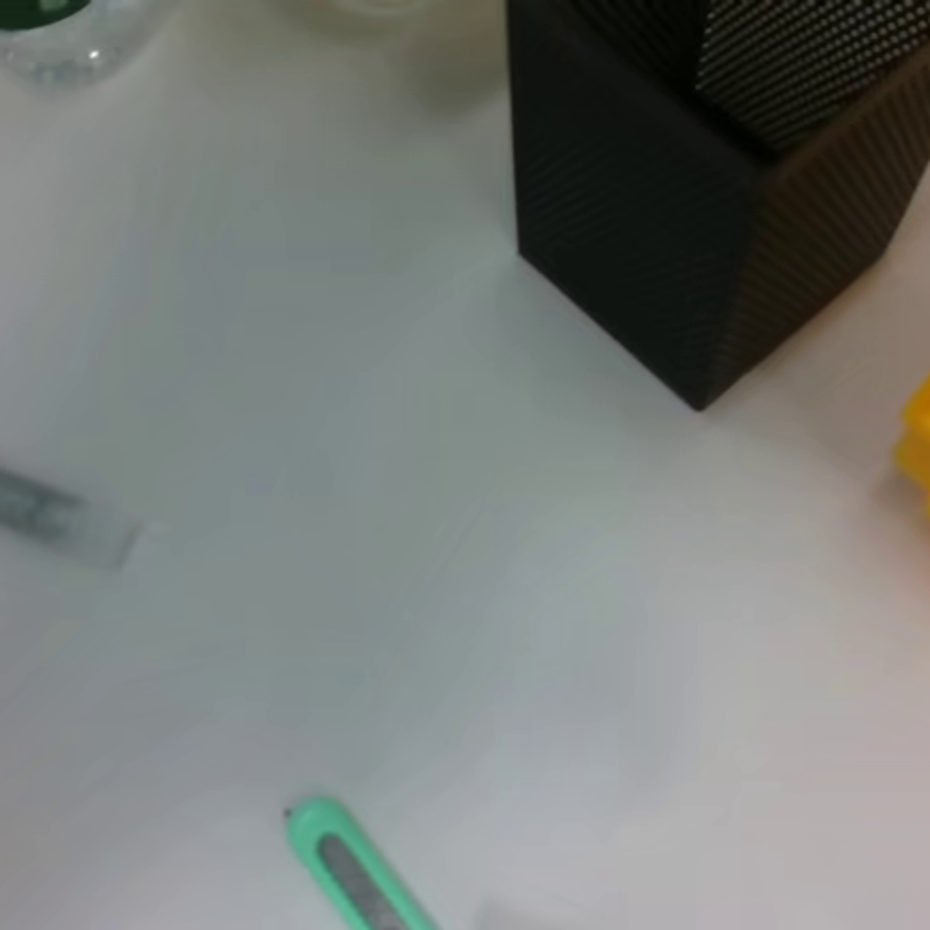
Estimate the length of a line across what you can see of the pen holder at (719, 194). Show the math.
Real size ≈ 9.5 cm
Edge pixels: (516, 205), (907, 205)
Apparent size = 907 - 516 = 391 px
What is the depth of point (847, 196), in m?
0.254
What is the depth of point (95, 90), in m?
0.379
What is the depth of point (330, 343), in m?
0.333
